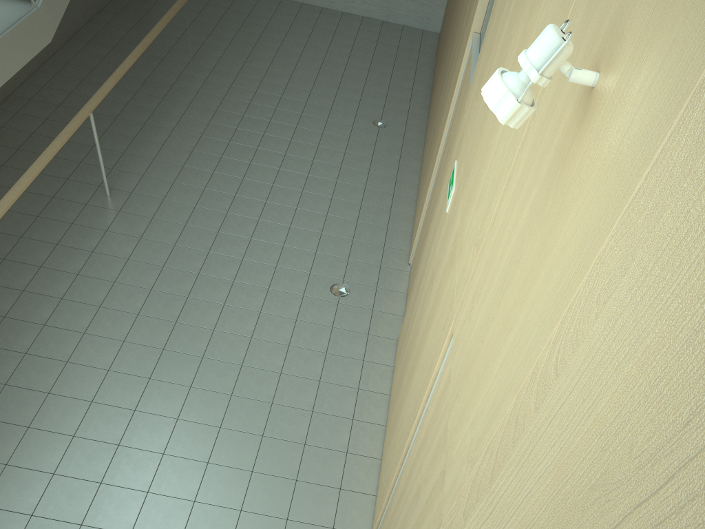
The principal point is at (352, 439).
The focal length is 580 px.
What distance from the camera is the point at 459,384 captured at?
200 centimetres

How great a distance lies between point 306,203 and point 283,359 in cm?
224

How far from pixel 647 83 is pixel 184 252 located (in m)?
5.08

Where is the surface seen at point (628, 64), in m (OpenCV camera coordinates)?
(0.49, -0.67, 1.04)

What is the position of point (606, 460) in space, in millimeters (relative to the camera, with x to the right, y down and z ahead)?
(359, 29, 828)

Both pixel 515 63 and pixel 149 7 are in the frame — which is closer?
pixel 515 63

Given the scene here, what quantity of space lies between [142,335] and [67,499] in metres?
1.55

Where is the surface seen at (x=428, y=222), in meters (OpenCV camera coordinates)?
(0.63, -1.80, 4.83)

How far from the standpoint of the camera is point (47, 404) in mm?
4288

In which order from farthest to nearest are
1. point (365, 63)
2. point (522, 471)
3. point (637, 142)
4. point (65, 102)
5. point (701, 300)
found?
1. point (365, 63)
2. point (65, 102)
3. point (522, 471)
4. point (637, 142)
5. point (701, 300)

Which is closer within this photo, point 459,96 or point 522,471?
point 522,471

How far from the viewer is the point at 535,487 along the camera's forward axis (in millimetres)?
1086

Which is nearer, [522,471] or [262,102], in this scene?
[522,471]

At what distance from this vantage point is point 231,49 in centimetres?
795

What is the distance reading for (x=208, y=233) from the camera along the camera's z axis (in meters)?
5.65

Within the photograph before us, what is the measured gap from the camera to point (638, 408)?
77cm

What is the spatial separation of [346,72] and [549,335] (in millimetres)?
8391

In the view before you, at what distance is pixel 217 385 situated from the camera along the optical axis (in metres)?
4.61

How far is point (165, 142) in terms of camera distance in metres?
6.44

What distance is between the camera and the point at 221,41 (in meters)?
8.04

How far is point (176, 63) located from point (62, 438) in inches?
232

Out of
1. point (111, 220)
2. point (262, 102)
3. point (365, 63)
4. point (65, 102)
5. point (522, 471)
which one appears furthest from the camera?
point (365, 63)

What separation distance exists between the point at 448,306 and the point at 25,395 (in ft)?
10.9
